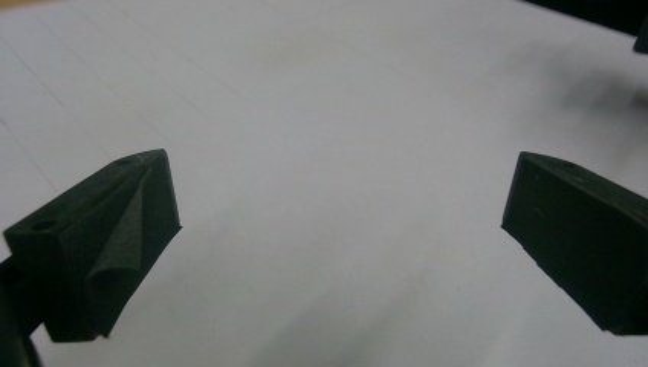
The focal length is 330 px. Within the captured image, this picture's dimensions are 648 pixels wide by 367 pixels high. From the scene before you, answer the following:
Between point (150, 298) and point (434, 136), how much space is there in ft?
0.626

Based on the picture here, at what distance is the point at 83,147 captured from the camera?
0.187 metres

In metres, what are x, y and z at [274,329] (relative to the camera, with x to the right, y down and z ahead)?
(-0.020, 0.059, 0.134)

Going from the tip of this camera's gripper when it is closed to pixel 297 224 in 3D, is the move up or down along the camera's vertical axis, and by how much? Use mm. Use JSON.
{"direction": "down", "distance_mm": 25}

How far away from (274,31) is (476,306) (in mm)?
275

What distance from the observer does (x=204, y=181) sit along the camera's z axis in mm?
180

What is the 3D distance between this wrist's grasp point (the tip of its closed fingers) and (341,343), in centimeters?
7.3

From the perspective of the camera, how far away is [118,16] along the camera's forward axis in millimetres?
293

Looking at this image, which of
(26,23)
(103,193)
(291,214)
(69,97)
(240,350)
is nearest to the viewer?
(103,193)

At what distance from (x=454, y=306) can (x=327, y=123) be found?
135 mm

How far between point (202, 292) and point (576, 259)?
0.130 metres

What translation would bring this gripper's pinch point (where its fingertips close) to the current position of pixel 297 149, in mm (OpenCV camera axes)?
(-21, -17, 97)

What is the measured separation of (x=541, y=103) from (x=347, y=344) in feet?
0.841

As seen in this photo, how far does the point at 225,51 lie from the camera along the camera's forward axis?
10.72 inches

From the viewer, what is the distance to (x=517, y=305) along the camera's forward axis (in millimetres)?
152

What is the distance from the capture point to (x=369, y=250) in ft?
0.535

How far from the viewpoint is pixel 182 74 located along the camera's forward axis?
0.244m

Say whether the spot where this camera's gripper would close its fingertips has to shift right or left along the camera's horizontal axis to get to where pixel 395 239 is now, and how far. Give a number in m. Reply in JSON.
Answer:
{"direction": "right", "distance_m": 0.031}

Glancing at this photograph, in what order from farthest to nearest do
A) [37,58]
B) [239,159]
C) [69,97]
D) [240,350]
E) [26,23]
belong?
[26,23] → [37,58] → [69,97] → [239,159] → [240,350]

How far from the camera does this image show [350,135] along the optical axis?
8.60 inches

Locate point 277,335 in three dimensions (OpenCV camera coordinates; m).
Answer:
(-0.019, 0.061, 0.132)

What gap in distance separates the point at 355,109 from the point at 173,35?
172 millimetres

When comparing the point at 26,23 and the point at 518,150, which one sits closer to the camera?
the point at 518,150

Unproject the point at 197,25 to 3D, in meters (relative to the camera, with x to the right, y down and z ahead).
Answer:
(-0.114, -0.143, 0.297)

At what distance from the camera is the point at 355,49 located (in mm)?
298

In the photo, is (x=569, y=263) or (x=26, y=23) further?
(x=26, y=23)

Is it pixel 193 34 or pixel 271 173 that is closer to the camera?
pixel 271 173
